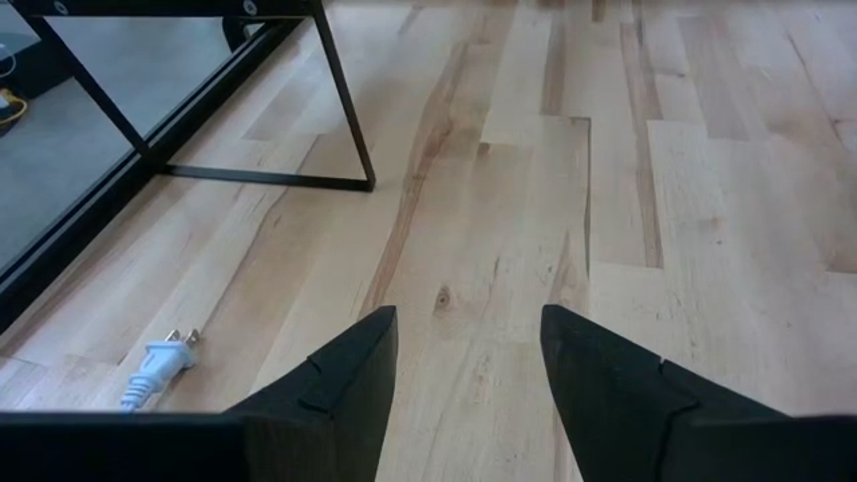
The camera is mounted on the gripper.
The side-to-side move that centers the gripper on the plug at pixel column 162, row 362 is 16 cm left.
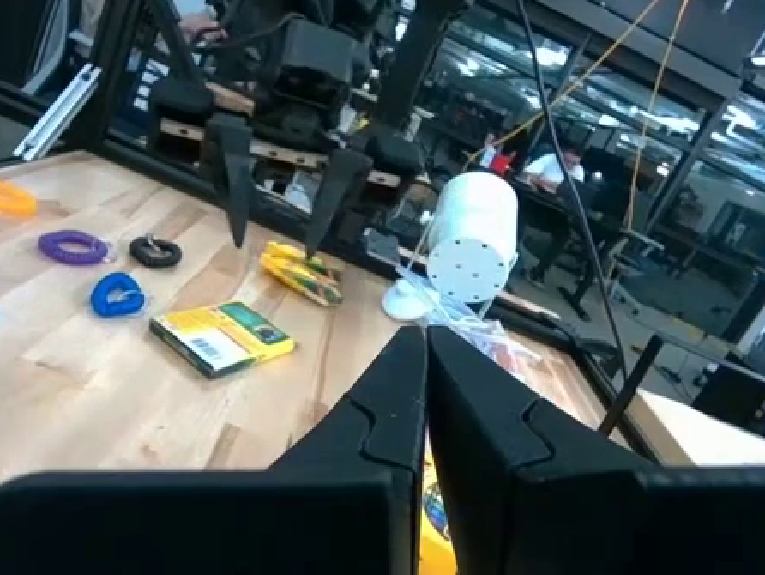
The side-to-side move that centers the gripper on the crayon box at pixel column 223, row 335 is 14 cm left.
